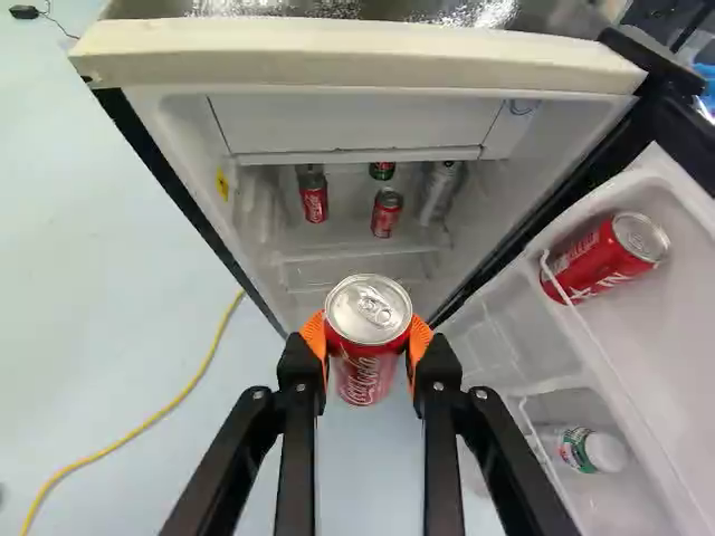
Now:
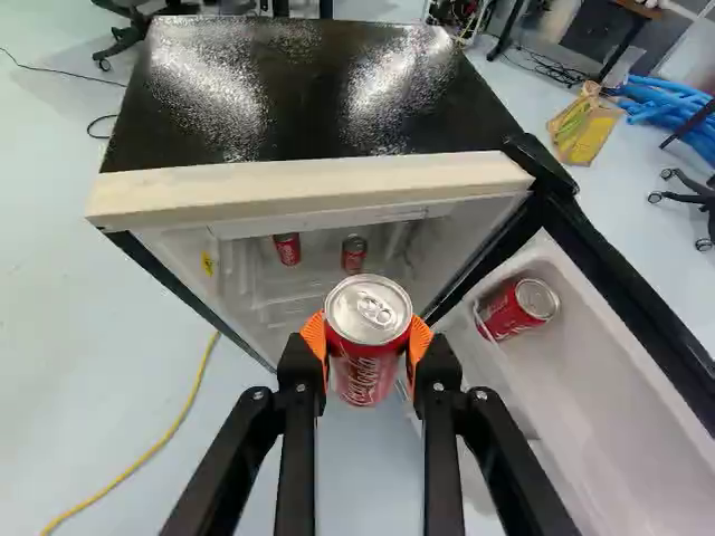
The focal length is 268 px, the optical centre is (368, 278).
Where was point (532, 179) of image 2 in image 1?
[642, 75]
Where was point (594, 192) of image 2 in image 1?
hidden
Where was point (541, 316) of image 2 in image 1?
[649, 258]
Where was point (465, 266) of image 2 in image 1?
[525, 218]
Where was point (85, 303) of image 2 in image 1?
[108, 261]
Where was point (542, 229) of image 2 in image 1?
[653, 145]
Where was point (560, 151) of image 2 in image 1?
hidden
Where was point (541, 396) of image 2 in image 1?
[626, 375]
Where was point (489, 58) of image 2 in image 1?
hidden
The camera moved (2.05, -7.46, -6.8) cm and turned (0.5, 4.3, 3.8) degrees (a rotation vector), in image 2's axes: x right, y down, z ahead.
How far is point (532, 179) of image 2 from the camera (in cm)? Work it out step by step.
Same point in image 1: (642, 75)
Lens distortion: too large to triangulate
Estimated depth ~ 30.5 cm
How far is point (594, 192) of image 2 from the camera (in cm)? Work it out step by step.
Same point in image 1: hidden, so can't triangulate
Estimated depth ~ 167.1 cm
